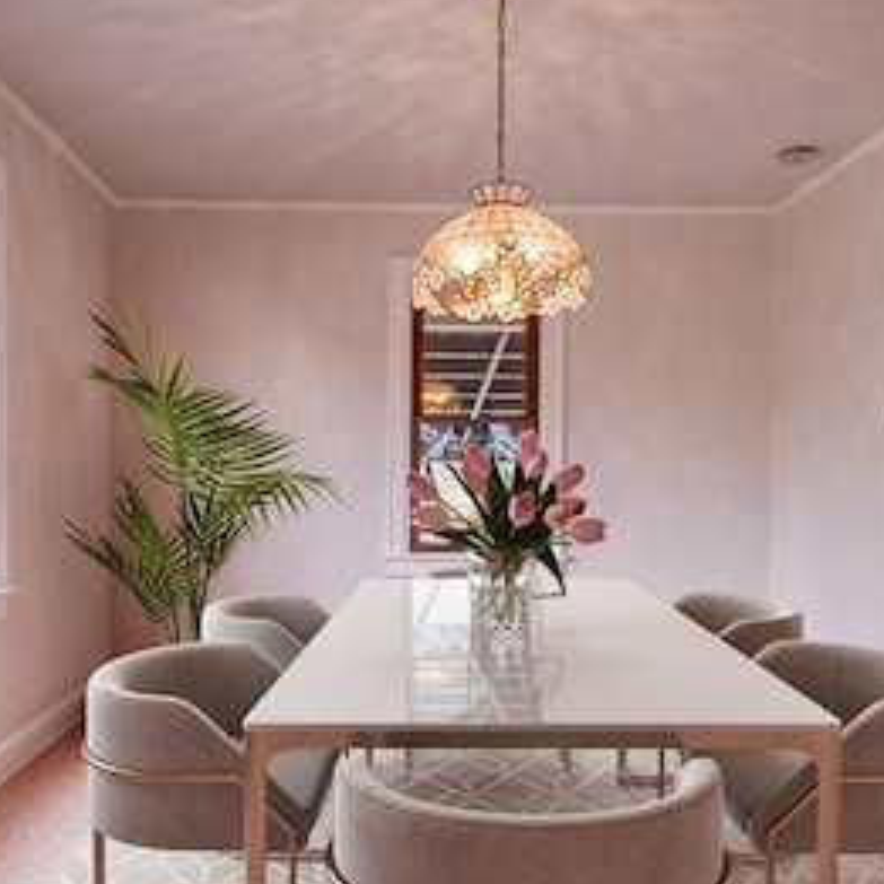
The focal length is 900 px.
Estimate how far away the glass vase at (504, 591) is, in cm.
225.0
